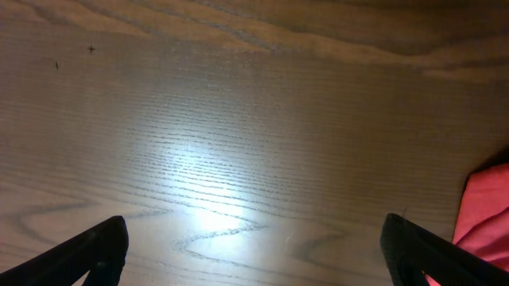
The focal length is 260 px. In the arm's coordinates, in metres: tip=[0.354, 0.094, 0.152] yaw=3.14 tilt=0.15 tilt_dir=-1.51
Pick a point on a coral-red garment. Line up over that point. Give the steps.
Coral-red garment: at (481, 231)
Spot straight below the gripper: (254, 131)
Error right in the picture ≈ 0.241 m
Error up in the picture ≈ -0.106 m
Picture right, in the arm's axes = (cos(yaw), sin(yaw)) = (cos(3.14), sin(3.14)) = (-1.000, 0.002)
Picture up, in the arm's axes = (-sin(yaw), cos(yaw)) = (-0.002, -1.000)
Move = error right × picture right + error up × picture up = 0.241 × (-1.000, 0.002) + (-0.106) × (-0.002, -1.000) = (-0.241, 0.106) m
Goal = tip + move = (0.354, 0.094) + (-0.241, 0.106) = (0.113, 0.200) m
Distance to move = √((-0.241)² + 0.106²) = 0.263 m
Lined up before the move (within 0.02 m)? 0.263 ≥ 0.02, so no
